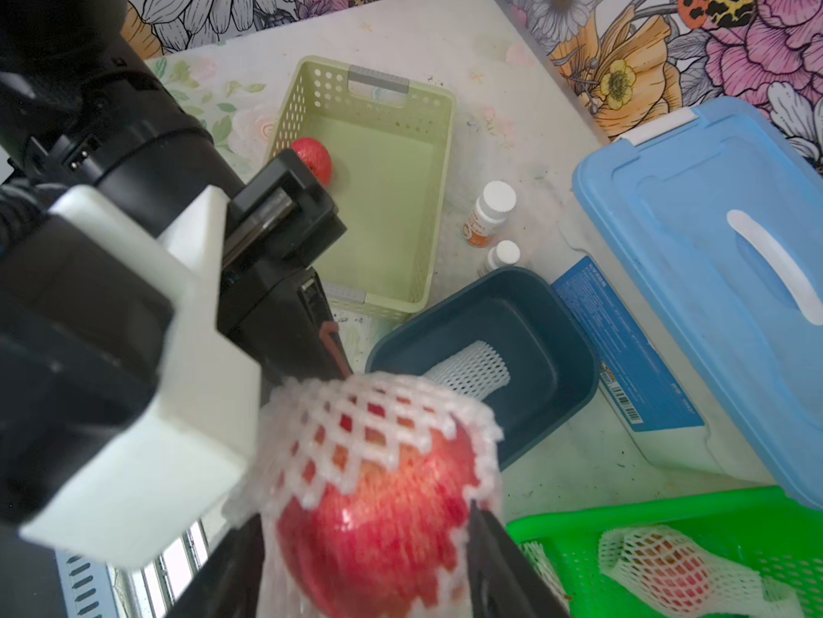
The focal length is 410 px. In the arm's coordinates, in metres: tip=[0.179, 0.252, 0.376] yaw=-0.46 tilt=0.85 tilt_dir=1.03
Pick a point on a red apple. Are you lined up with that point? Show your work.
Red apple: pixel (379, 519)
Going straight down, the gripper lands at: (367, 528)
Offset right in the image: about 0.003 m
Offset up in the image: about 0.003 m
Image right, in the arm's axes = (cos(yaw), sin(yaw)) = (cos(-0.46), sin(-0.46)) = (0.896, -0.444)
Image up, in the arm's axes = (-sin(yaw), cos(yaw)) = (0.444, 0.896)
Move = offset right * image right + offset up * image up = 0.003 * (0.896, -0.444) + 0.003 * (0.444, 0.896) = (0.004, 0.001) m
Target = tip + move = (0.179, 0.252) + (0.004, 0.001) = (0.183, 0.253) m
Distance to move = sqrt(0.004^2 + 0.001^2) = 0.004 m
Lined up (within 0.02 m)? 0.004 < 0.02, so yes
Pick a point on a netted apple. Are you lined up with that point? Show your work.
Netted apple: pixel (668, 569)
Going straight down, the gripper lands at: (367, 528)
Offset right in the image: about 0.318 m
Offset up in the image: about -0.066 m
Image right, in the arm's axes = (cos(yaw), sin(yaw)) = (cos(-0.46), sin(-0.46)) = (0.896, -0.444)
Image up, in the arm's axes = (-sin(yaw), cos(yaw)) = (0.444, 0.896)
Move = offset right * image right + offset up * image up = 0.318 * (0.896, -0.444) + (-0.066) * (0.444, 0.896) = (0.256, -0.200) m
Target = tip + move = (0.179, 0.252) + (0.256, -0.200) = (0.435, 0.052) m
Distance to move = sqrt(0.256^2 + (-0.200)^2) = 0.325 m
Lined up (within 0.02 m)? 0.325 >= 0.02, so no
